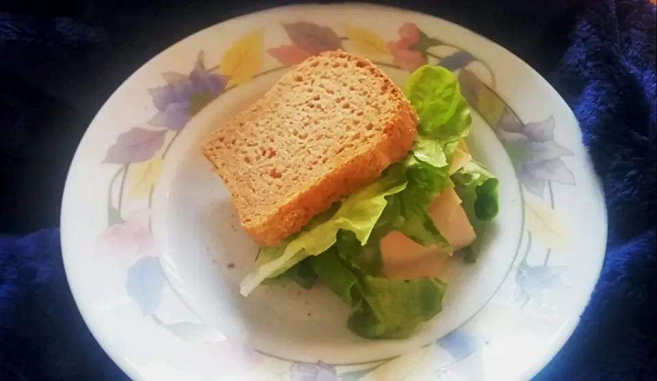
Quick one: depth of the green lettuce leaf seen at <326, 230> (centimetres)? Return JSON.

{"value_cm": 48.1}

How much distance lies between the sandwich filling seen at <396, 222> and the sandwich seen at <358, 187>, point to point (centimetres)? Return JSON.

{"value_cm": 2.4}

How far away from the viewer does the slice of bread seen at <311, 142> sit (centimetres)? Return JSON.

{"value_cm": 50.3}

What's the depth of the sandwich filling seen at <396, 222> in this frame (centimetres)? Return JSON.

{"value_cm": 48.9}

Find the difference in distance from the camera, pixel <54, 101> versus the sandwich seen at <358, 187>. Measure in centimetres. Return JSON.

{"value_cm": 9.0}

Depth estimate for pixel <506, 147>, please. Measure in centimetres. Return JSON.

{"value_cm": 52.7}

